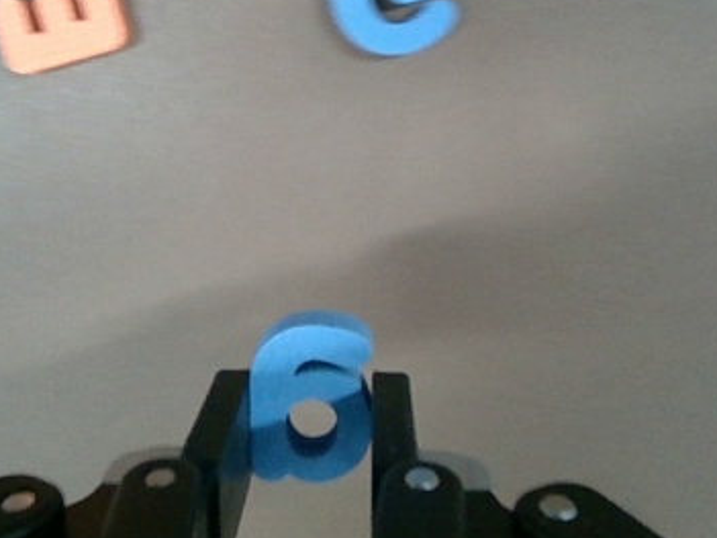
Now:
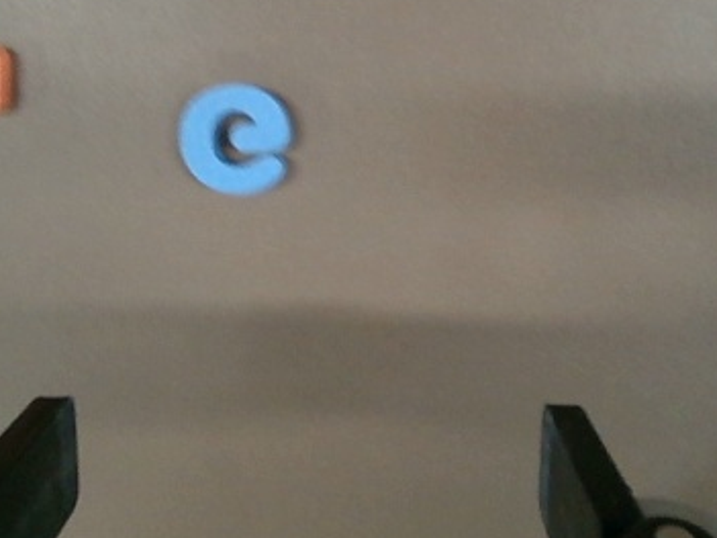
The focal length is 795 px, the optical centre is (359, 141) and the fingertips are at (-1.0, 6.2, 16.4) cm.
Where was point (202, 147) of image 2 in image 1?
[360, 13]
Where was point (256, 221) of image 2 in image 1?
[438, 80]
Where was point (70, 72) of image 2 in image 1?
out of view
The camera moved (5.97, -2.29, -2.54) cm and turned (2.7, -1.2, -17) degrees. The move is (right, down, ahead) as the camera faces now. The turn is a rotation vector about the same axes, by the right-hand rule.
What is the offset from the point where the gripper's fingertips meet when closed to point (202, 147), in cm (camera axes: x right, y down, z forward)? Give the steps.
In image 1: (360, 13)
Lens distortion: small
Corrected for the turn = (360, 13) rotated by (-2.7, 1.2, 17) degrees = (408, 59)
Disparity in x = 408 - 202 = 206 px
Pixels from centre = 408 - 359 = 49 px
Depth = (focal length · move right - pixels from centre · move ahead) / disparity = (795 · 5.97 - 49 · (-2.54)) / 206 = (4746.15 - (-124.46)) / 206 = 4870.61 / 206 = 23.6 cm
Right of the camera = (x - centre x) · depth / focal length = (202 - 359) · 23.6 / 795 = -4.7 cm
Down from the camera = (y - centre y) · depth / focal length = (147 - 141) · 23.6 / 795 = 0.2 cm
From the fingertips = (right, down, depth) - fingertips = (-4.7, 0.2, 23.6) - (-1.0, 6.2, 16.4) = (-3.7, -6.0, 7.2) cm
Between the fingers? no
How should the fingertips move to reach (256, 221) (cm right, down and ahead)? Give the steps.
In image 1: (438, 80)
Lens distortion: small
Corrected for the turn = (438, 80) rotated by (-2.7, 1.2, 17) degrees = (463, 145)
Disparity in x = 463 - 256 = 207 px
Pixels from centre = 463 - 359 = 104 px
Depth = (focal length · move right - pixels from centre · move ahead) / disparity = (795 · 5.97 - 104 · (-2.54)) / 207 = (4746.15 - (-264.16)) / 207 = 5010.31 / 207 = 24.2 cm
Right of the camera = (x - centre x) · depth / focal length = (256 - 359) · 24.2 / 795 = -3.1 cm
Down from the camera = (y - centre y) · depth / focal length = (221 - 141) · 24.2 / 795 = 2.4 cm
From the fingertips = (right, down, depth) - fingertips = (-3.1, 2.4, 24.2) - (-1.0, 6.2, 16.4) = (-2.1, -3.8, 7.8) cm
Between the fingers? no
